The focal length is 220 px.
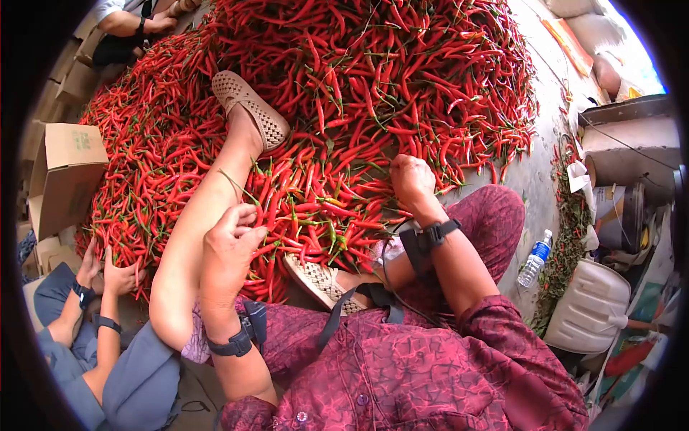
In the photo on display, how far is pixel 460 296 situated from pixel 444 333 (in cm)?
9.6

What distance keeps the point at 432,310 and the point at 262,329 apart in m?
0.305

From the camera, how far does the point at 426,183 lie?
0.385 meters

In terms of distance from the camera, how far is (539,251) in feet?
1.684

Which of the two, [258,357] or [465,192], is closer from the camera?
[258,357]

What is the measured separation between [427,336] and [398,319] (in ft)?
0.380

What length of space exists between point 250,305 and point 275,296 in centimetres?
19.2

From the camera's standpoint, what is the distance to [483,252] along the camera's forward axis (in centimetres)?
35.3

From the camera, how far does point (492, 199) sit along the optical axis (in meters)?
0.364

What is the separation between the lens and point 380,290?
1.434ft

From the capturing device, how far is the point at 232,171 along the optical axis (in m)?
0.352

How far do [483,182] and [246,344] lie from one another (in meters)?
0.628

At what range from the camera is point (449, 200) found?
1.683 ft

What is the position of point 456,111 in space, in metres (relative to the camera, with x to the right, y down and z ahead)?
(0.254, -0.269, 0.446)

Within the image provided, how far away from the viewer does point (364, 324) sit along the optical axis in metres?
0.282

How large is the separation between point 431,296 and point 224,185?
436 mm

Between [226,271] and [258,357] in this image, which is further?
[258,357]

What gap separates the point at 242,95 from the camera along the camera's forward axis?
0.358 metres

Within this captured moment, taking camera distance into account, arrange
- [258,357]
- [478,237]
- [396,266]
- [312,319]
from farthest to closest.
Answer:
[396,266], [312,319], [478,237], [258,357]

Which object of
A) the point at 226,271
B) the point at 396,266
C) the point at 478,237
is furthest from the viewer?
the point at 396,266

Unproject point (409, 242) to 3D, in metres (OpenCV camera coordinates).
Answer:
(0.100, 0.036, 0.383)

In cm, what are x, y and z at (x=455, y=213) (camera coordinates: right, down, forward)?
(19.9, -1.6, 39.4)

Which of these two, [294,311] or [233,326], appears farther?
[294,311]
